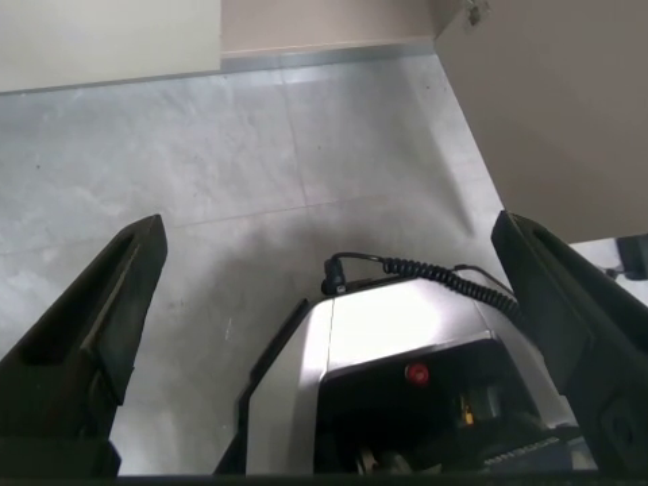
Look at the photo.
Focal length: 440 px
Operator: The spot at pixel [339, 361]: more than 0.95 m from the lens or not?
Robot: no
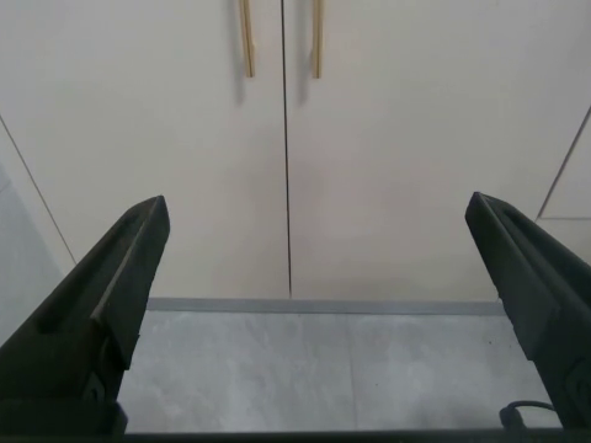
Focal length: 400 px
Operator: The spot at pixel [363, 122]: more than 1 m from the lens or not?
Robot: no
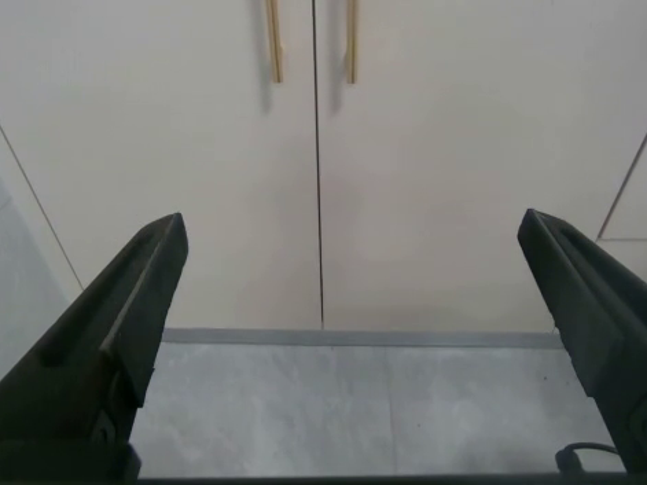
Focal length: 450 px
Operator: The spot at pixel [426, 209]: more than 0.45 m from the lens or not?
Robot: yes
